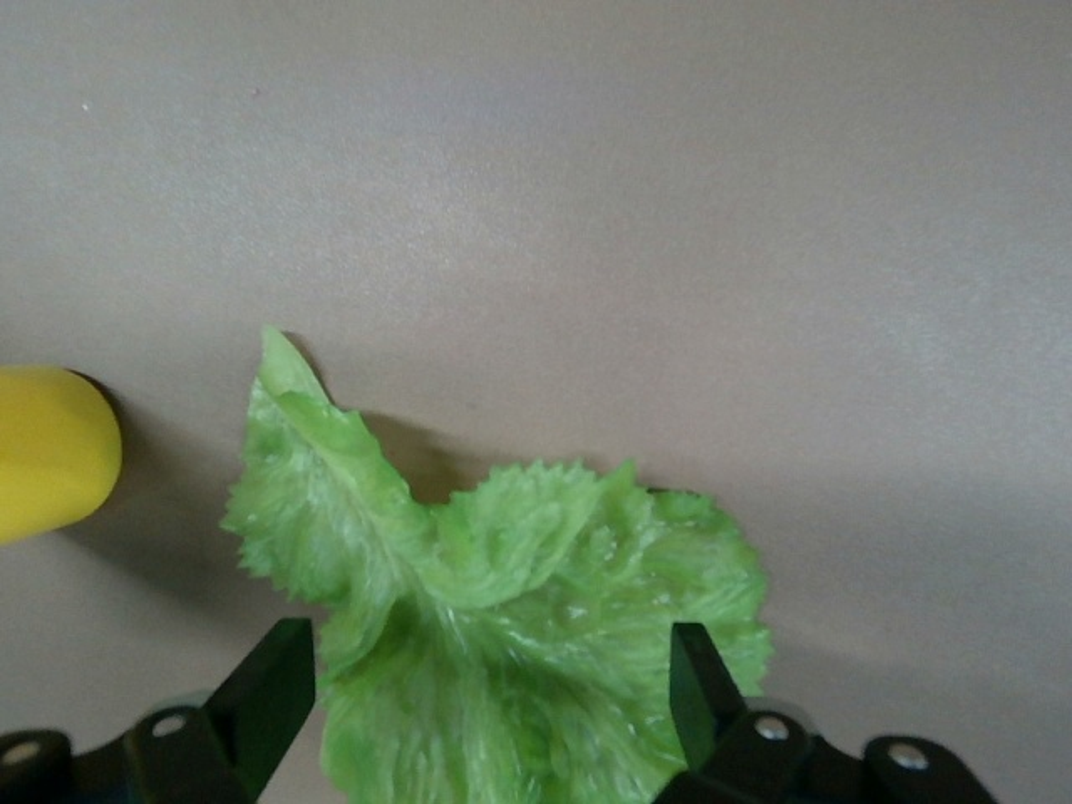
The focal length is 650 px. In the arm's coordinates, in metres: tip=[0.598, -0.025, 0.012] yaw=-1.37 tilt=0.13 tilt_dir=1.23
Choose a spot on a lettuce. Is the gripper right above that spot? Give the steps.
Lettuce: at (505, 654)
Going straight down, the gripper lands at: (502, 629)
Offset right in the image ≈ 0.001 m
Offset up in the image ≈ -0.007 m
Image right, in the arm's axes = (cos(yaw), sin(yaw)) = (cos(-1.37), sin(-1.37)) = (0.199, -0.980)
Image up, in the arm's axes = (-sin(yaw), cos(yaw)) = (0.980, 0.199)
Move = offset right × image right + offset up × image up = 0.001 × (0.199, -0.980) + (-0.007) × (0.980, 0.199) = (-0.007, -0.002) m
Goal = tip + move = (0.598, -0.025) + (-0.007, -0.002) = (0.591, -0.027) m
Length of the move = √((-0.007)² + (-0.002)²) = 0.007 m
Lined up (within 0.02 m)? 0.007 < 0.02, so yes
